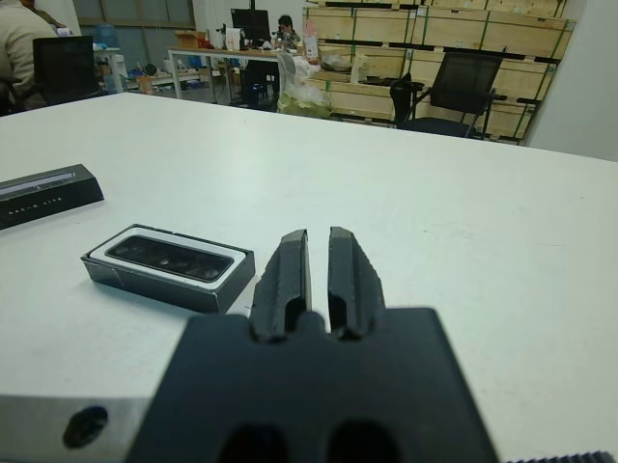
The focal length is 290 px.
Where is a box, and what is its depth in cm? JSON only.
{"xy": [217, 299], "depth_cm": 17.7}
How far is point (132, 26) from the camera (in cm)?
380.7
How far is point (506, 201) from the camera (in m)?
0.352
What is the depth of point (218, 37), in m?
3.204
